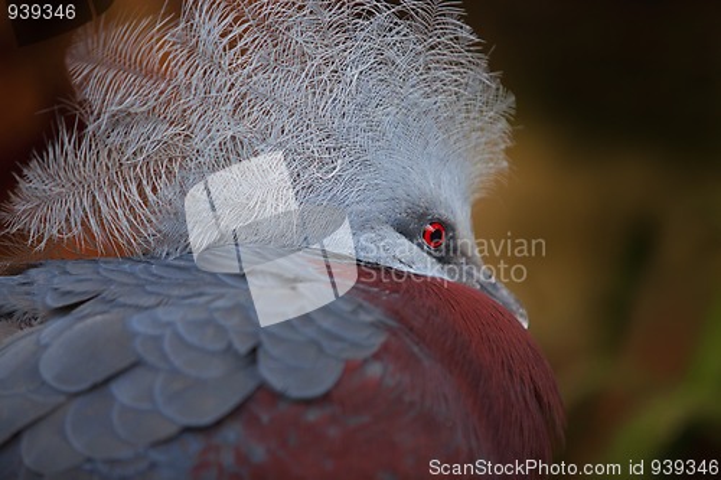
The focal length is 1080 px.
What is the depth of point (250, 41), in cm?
62.0
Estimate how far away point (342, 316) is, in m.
0.54
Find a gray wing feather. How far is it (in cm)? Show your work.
Location: (88, 353)
Opposite edges: (43, 378), (127, 330)
Size in pixels = sqrt((127 - 43)^2 + (378 - 330)^2) = 97 px
Actual size: about 4.6 cm
Distance = focal length * actual size / size in pixels = 1080 * 4.6 / 97 = 51.2 cm
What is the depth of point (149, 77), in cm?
61.1
